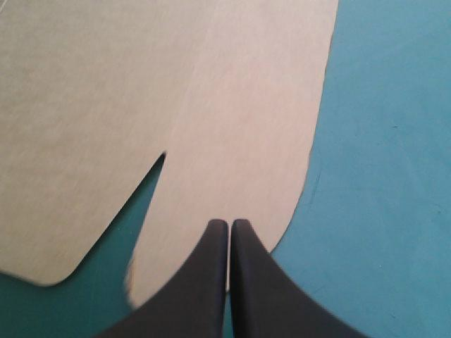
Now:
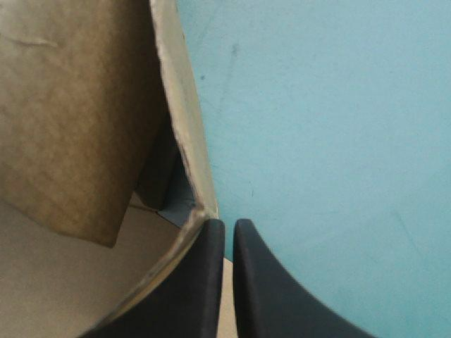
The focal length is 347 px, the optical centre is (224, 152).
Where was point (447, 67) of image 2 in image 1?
out of view
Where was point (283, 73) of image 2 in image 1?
out of view
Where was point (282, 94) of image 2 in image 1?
out of view
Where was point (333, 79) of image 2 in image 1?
out of view
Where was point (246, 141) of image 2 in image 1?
out of view
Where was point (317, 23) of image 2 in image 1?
out of view
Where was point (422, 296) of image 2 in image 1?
out of view
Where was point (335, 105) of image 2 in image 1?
out of view
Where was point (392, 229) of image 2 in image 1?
out of view
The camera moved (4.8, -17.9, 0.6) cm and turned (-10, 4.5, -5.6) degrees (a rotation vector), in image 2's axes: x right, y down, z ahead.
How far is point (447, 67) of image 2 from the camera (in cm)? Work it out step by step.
In image 1: out of view, so can't triangulate
Depth ≈ 29.7 cm
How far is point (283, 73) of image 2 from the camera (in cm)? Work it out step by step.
In image 1: out of view, so can't triangulate
Depth ≈ 29.0 cm
